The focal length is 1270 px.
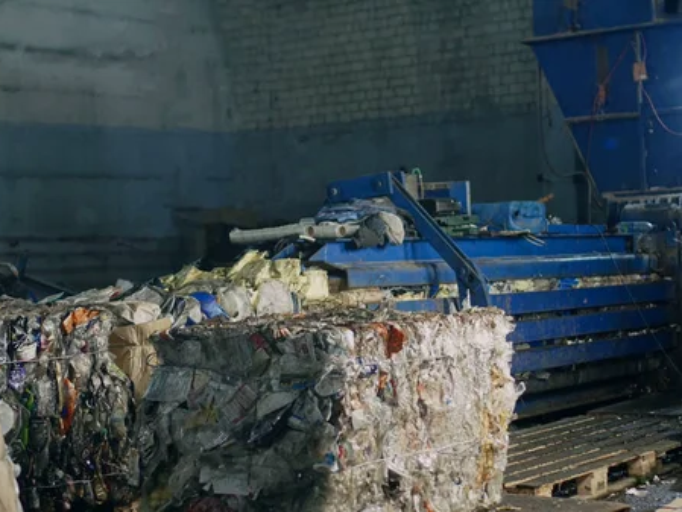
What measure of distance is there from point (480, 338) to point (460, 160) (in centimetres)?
1207

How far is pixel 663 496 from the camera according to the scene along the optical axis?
7282mm

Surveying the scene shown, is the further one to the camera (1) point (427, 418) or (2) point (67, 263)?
(2) point (67, 263)

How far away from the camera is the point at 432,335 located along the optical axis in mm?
5350

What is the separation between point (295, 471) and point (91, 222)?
13.3 meters

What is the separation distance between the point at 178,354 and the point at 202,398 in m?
0.22

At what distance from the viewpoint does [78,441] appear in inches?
257

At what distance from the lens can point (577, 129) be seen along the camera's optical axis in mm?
12545

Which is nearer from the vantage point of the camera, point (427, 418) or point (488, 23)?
point (427, 418)

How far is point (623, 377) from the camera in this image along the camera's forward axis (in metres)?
11.0

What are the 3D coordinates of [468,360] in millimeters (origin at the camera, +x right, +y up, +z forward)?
(561, -461, 5590)

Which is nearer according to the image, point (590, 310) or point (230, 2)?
point (590, 310)

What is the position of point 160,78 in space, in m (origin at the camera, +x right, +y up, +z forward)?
(-2.67, 2.63, 18.85)

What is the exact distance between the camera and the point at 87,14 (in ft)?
58.7

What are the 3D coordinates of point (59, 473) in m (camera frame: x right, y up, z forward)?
(-1.43, -1.10, 6.49)

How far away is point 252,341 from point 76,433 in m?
1.94

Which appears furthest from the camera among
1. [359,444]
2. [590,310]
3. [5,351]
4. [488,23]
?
[488,23]

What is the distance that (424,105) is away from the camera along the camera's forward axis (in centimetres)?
1795

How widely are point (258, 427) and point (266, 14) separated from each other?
15229 mm

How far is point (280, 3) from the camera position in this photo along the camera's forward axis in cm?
1934

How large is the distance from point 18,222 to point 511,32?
23.0 ft

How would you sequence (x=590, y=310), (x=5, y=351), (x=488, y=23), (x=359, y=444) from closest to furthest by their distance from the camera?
(x=359, y=444) → (x=5, y=351) → (x=590, y=310) → (x=488, y=23)

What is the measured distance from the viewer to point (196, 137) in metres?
19.4
